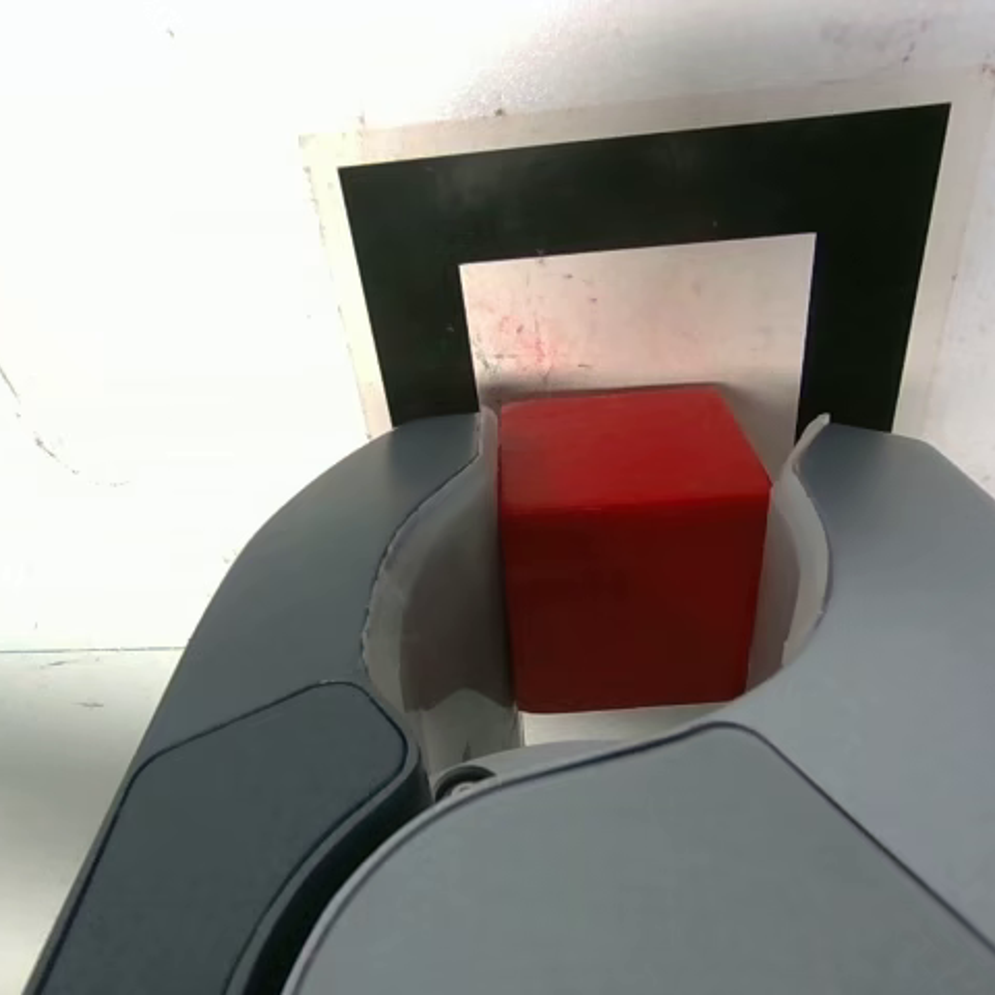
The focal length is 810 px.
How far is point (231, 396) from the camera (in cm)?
16.2
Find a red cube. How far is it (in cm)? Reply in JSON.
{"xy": [633, 513], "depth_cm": 11.3}
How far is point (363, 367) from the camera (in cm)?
15.6
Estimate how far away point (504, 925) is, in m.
0.053
